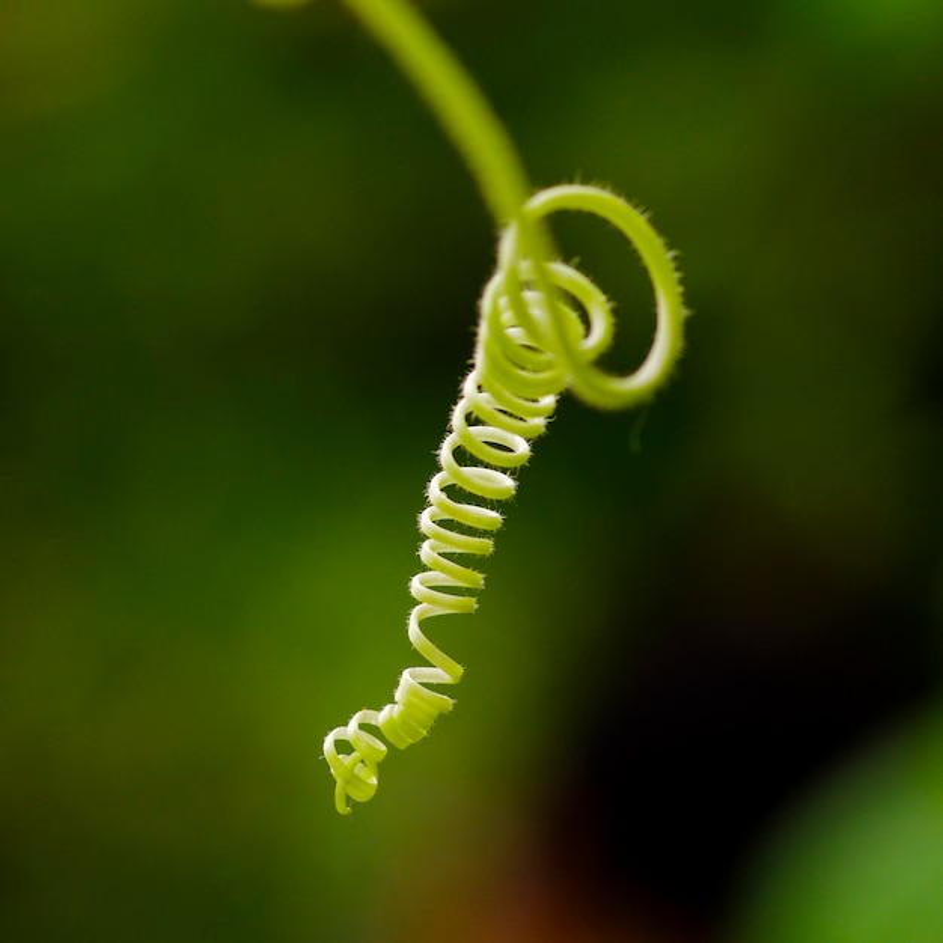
Input: Pixel column 433, row 64 or pixel column 488, row 446, which one's closer? Answer in JSON.
Output: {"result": "pixel column 433, row 64"}
Input: What's the camera depth reading for the spiral coil located at column 496, row 443 (mm)? Answer in JSON.
Output: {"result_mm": 122}
Input: Camera distance of pixel column 521, row 386 (mm)? Answer in JSON.
Output: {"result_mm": 111}
Input: What's the range from the camera to pixel column 410, row 722 (mm)? Answer in JSON.
Output: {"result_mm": 122}
